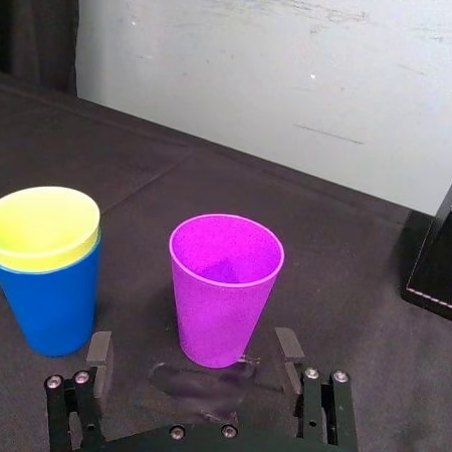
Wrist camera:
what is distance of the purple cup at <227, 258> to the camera Approx. 26.0 centimeters.
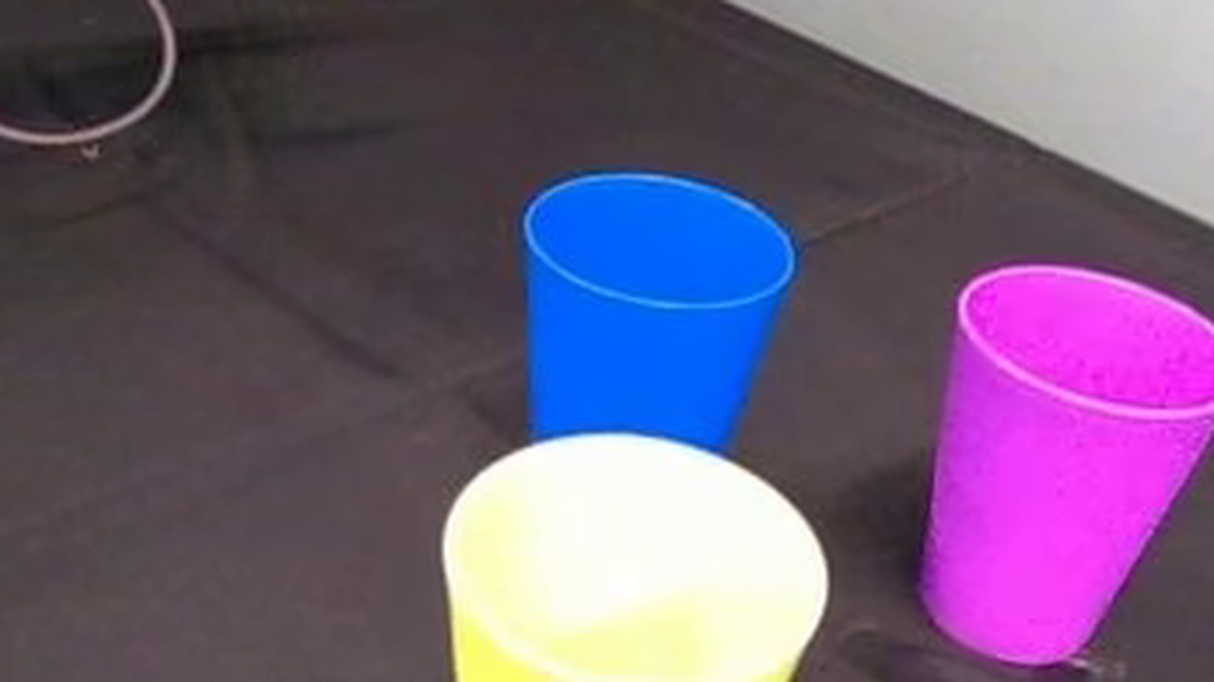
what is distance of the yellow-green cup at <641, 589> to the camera Approx. 26.6 centimeters.
